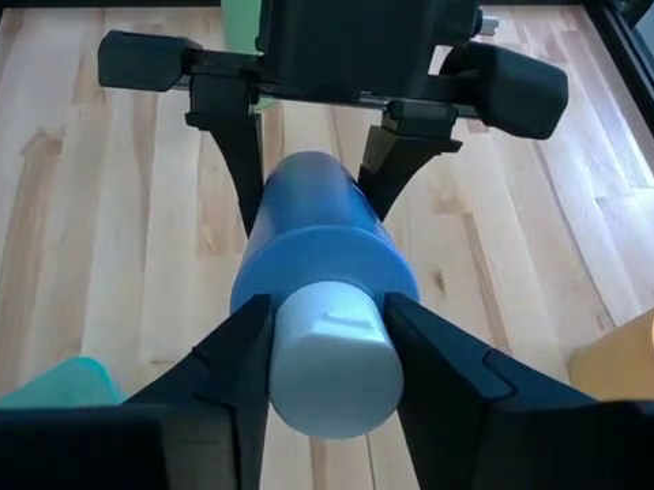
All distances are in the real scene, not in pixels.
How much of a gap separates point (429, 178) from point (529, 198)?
0.100 m

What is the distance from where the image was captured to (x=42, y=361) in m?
0.334

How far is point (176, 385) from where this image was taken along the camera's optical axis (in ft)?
0.203

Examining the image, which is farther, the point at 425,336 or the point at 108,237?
the point at 108,237

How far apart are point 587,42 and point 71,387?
0.662 m

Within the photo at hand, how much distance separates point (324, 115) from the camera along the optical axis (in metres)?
0.471

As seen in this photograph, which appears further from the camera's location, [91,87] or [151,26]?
[151,26]

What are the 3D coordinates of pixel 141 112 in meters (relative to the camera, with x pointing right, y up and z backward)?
(-0.194, 0.139, -0.447)

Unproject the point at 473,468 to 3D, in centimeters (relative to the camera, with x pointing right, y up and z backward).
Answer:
(2.1, -3.2, -6.6)

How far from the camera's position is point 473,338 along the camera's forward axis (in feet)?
0.268

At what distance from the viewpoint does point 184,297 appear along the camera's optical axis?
0.370 meters

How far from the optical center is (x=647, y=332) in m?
0.293

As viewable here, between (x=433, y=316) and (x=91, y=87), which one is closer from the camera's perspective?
(x=433, y=316)

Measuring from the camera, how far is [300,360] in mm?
89

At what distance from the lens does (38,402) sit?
27.4 cm

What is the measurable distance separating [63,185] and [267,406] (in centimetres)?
40.0

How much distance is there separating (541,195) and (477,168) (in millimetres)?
68
